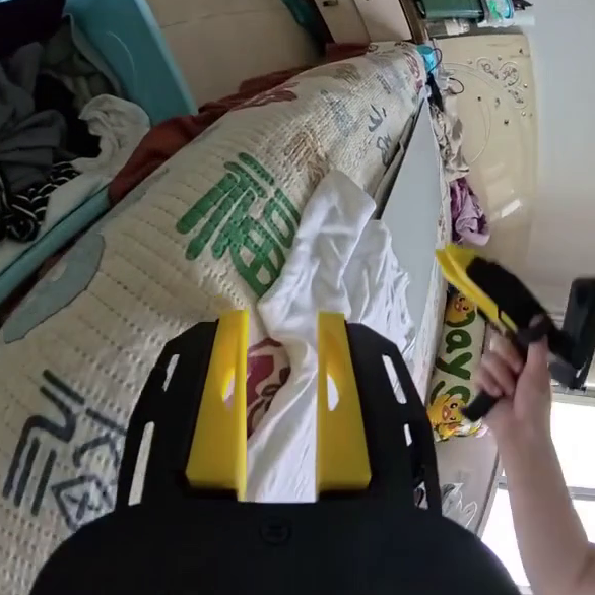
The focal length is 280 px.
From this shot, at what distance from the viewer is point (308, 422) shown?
0.23m

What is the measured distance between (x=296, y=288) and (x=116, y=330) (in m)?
0.14

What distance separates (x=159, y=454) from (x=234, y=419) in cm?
2.2

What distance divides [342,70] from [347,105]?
0.12 meters

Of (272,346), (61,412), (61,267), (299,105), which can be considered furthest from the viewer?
(299,105)

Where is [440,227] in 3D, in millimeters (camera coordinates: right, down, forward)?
(626, -306, 1148)

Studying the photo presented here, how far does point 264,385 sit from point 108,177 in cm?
36.2

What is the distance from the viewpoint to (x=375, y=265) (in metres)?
0.33

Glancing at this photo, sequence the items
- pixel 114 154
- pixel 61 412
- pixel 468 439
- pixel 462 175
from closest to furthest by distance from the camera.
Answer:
1. pixel 61 412
2. pixel 114 154
3. pixel 462 175
4. pixel 468 439

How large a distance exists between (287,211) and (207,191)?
7.4 cm

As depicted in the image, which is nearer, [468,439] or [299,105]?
[299,105]

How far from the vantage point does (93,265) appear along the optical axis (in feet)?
0.43

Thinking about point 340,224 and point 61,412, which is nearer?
point 61,412

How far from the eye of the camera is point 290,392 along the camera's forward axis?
0.21m

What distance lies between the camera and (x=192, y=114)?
326mm

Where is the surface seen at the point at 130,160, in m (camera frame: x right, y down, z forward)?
(-0.191, -0.160, 0.274)

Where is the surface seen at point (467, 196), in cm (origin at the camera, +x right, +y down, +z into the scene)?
(104.1, -62.0, 151.4)

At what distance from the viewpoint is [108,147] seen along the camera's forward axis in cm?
34.8

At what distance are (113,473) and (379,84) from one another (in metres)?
0.66

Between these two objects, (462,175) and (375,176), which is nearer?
(375,176)

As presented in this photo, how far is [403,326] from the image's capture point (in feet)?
1.65

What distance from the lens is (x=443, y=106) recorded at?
100.1 centimetres

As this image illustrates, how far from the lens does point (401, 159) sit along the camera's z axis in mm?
495
